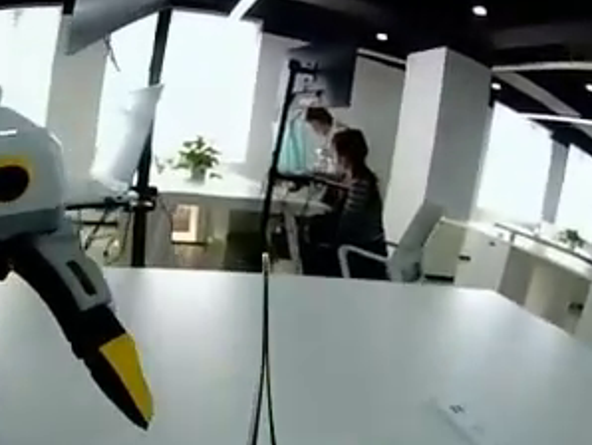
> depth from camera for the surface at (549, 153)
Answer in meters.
5.17
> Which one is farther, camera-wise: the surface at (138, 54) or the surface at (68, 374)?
surface at (138, 54)
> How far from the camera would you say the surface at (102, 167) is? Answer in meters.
0.98
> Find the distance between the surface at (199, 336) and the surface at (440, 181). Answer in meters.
4.09
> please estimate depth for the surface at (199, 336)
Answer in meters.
0.50
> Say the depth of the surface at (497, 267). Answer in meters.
2.90
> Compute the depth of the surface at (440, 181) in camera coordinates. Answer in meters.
4.21
